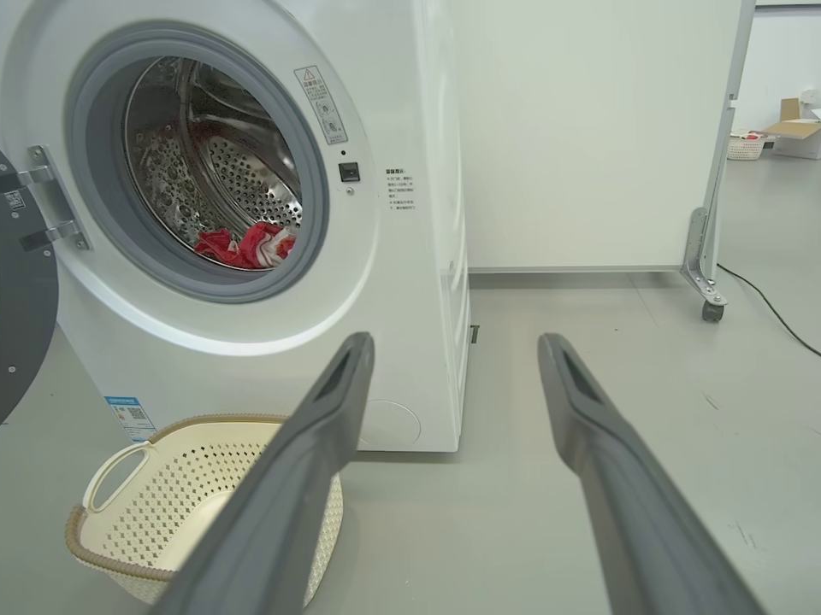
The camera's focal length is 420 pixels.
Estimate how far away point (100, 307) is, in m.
0.56
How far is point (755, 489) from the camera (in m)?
0.58
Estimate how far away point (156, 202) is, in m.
0.59
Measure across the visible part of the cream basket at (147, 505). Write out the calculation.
Real size ~ 21.5 cm
Edge pixels: (101, 570), (213, 415)
Apparent size = sqrt((213 - 101)**2 + (570 - 415)**2) = 191 px
